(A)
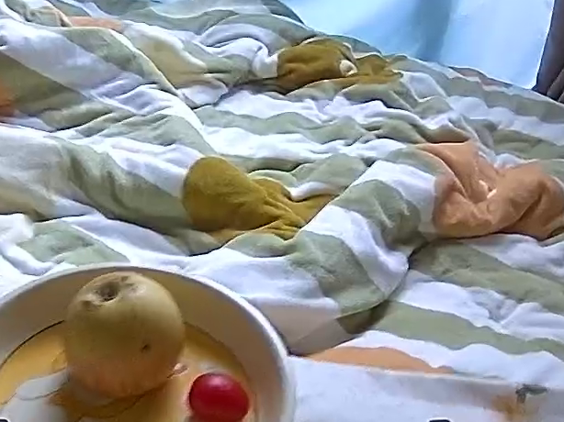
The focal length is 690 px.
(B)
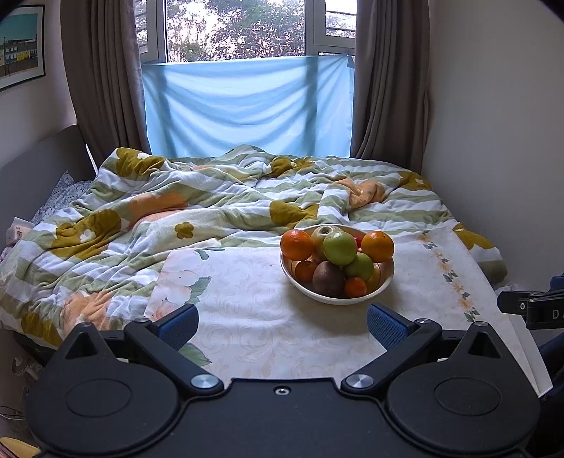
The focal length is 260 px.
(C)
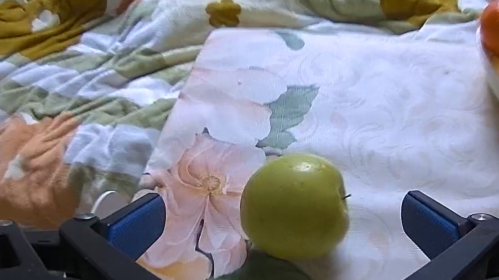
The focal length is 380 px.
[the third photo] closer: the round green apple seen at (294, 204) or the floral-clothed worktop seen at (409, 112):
the round green apple
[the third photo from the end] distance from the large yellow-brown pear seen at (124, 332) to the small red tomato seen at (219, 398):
64mm
